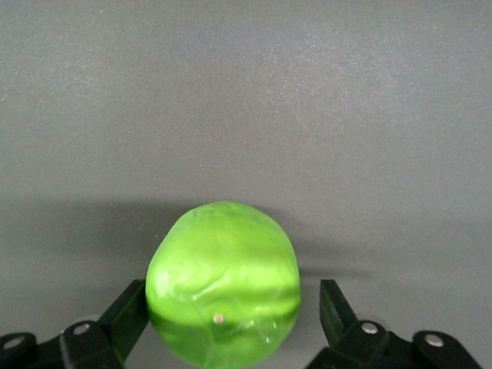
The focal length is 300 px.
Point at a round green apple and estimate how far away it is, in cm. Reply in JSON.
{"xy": [223, 287], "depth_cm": 11.6}
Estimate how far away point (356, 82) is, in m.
0.181
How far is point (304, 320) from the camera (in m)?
0.195
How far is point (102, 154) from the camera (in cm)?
18.2
